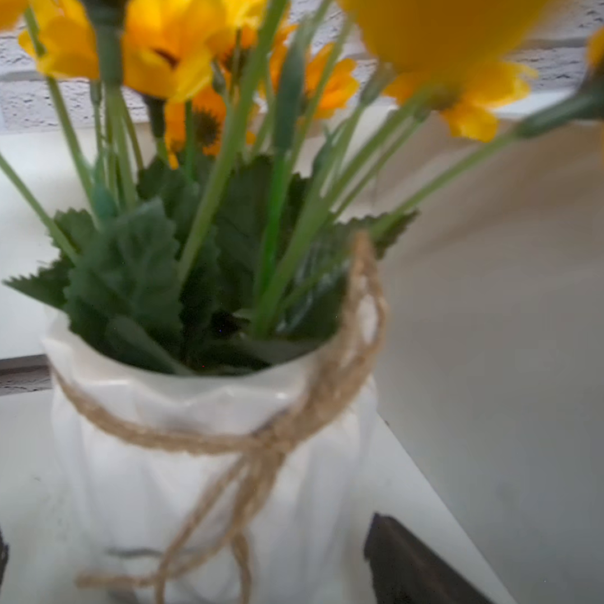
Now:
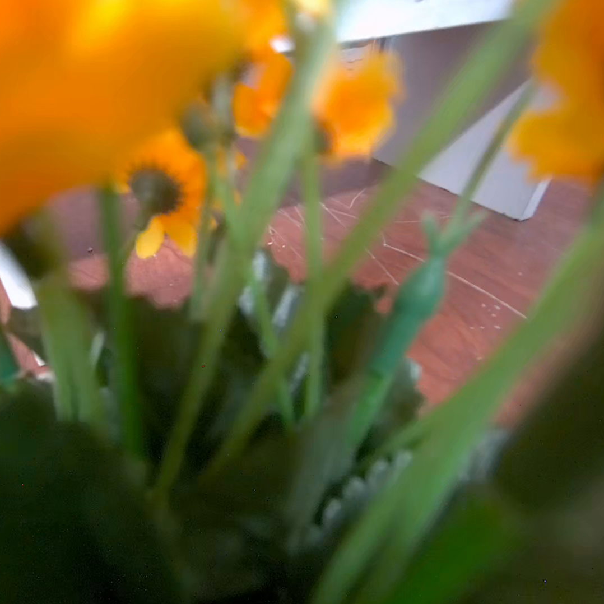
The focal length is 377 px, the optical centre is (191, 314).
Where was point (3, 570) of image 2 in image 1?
moved
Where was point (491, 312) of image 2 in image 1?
out of view
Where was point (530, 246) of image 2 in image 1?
out of view
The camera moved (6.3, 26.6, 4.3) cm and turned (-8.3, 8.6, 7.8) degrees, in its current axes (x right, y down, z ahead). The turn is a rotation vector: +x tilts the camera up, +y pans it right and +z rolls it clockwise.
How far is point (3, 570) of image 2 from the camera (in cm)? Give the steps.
In image 1: it moved, so can't triangulate
Depth by eye ≈ 6.8 cm
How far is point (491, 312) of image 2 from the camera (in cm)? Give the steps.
In image 1: out of view, so can't triangulate
Depth by eye ≈ 19.8 cm
